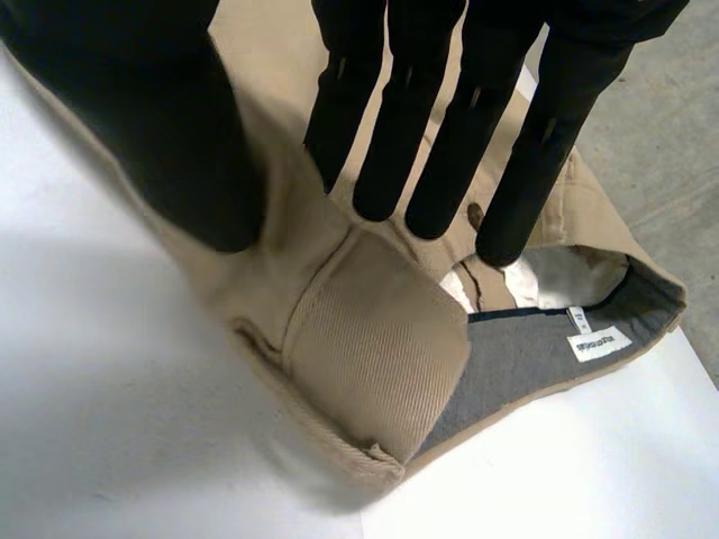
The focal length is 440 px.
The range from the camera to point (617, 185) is 629 millimetres.
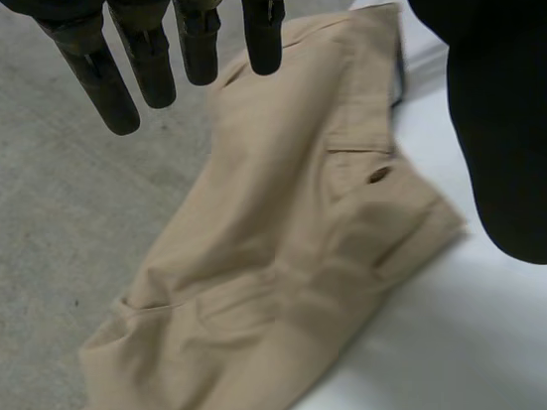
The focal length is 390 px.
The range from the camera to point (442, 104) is 356 millimetres.
